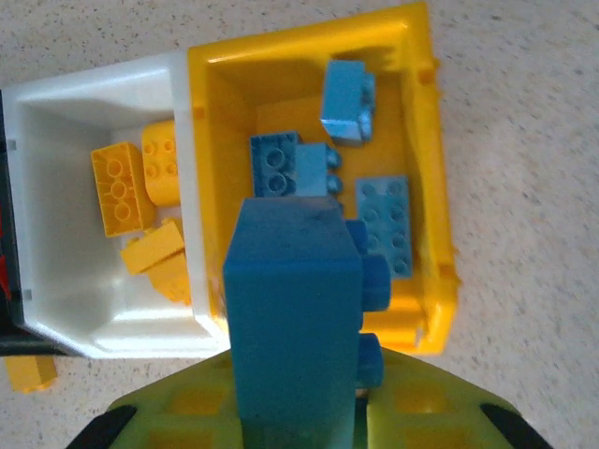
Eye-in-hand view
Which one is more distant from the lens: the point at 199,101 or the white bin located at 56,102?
the white bin located at 56,102
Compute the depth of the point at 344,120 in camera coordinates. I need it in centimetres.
~18.5 cm
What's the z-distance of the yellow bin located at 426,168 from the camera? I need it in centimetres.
~16.9 cm
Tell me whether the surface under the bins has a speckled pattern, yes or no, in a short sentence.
Yes, the surface under the bins is speckled.
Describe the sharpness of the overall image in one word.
Soft
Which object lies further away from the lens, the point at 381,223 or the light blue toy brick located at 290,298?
the point at 381,223
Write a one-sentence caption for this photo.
A gripper holds a blue toy brick above bins of sorted toy bricks on a speckled surface.
